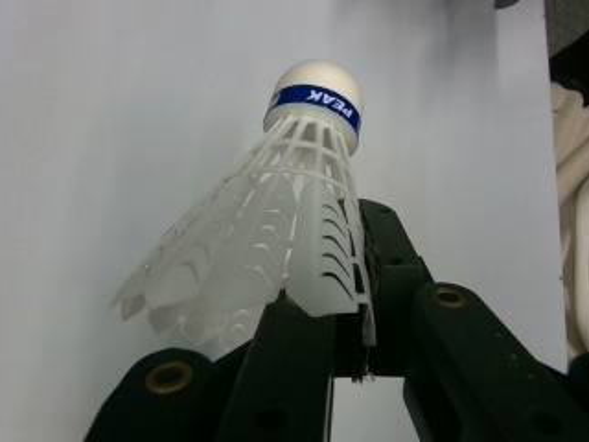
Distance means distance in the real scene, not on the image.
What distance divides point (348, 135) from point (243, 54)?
19.4 centimetres

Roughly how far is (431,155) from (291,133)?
0.617ft

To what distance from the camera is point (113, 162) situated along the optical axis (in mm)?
263

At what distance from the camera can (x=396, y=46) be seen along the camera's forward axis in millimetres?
291

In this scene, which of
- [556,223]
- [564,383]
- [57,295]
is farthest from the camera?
[556,223]

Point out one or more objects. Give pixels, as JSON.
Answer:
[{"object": "white plastic shuttlecock", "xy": [293, 212]}]

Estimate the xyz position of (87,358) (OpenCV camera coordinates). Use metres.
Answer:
(-0.119, 0.079, 0.235)

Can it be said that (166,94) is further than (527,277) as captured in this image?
Yes

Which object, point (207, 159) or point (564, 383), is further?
point (207, 159)

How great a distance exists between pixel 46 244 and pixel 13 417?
0.318ft

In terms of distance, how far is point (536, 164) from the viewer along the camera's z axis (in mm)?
273

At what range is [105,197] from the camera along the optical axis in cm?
25.7

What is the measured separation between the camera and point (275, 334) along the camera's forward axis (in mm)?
67

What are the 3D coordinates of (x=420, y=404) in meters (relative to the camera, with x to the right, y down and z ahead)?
(0.023, 0.034, 0.072)

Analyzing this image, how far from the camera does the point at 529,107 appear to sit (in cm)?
28.3

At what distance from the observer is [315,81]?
4.83 inches

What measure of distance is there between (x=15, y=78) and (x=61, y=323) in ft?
0.544

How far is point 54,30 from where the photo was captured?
28.3cm
